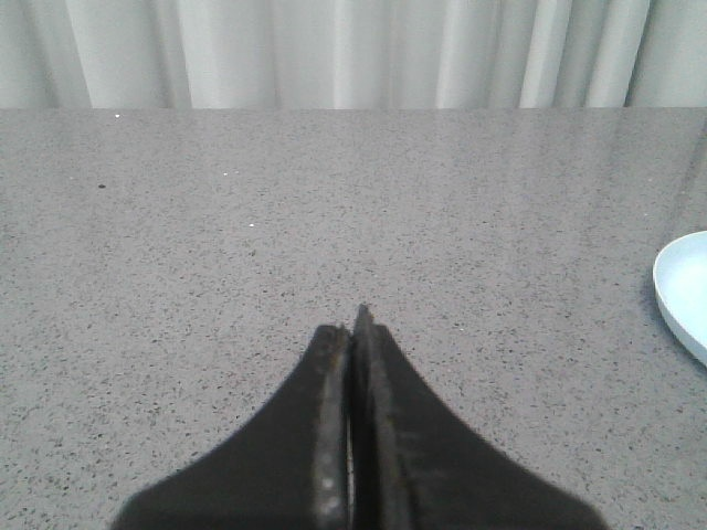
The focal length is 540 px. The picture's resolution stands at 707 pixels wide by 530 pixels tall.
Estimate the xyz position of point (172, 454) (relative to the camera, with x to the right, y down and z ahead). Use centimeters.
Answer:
(-9.1, 10.8, 27.5)

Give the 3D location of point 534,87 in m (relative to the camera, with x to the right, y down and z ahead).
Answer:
(0.226, -0.192, 0.686)

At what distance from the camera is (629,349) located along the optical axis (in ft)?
1.10

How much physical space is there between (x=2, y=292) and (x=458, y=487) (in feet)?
1.34

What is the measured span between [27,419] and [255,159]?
0.33m

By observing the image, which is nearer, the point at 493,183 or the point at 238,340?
the point at 238,340

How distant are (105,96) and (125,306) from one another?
16.07 inches

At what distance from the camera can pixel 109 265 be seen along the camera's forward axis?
0.41 meters

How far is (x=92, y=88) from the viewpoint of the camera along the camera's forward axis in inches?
26.25

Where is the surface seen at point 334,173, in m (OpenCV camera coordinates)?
(-0.020, -0.066, 0.535)

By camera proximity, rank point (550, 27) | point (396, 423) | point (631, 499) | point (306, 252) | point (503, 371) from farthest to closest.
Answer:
point (550, 27) > point (306, 252) > point (503, 371) > point (631, 499) > point (396, 423)

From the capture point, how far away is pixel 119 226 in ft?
1.48

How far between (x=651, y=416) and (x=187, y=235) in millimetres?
344

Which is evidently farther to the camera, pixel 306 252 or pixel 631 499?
pixel 306 252

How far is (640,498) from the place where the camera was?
257mm

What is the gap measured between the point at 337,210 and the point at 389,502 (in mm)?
411

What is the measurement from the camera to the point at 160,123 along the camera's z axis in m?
0.64

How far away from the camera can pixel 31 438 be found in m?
0.28

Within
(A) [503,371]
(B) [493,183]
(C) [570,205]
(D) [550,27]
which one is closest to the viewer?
(A) [503,371]

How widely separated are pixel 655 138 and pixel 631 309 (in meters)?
0.32

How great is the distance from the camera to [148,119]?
25.47 inches

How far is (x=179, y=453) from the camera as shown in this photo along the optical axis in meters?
0.28

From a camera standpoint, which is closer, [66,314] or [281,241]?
[66,314]
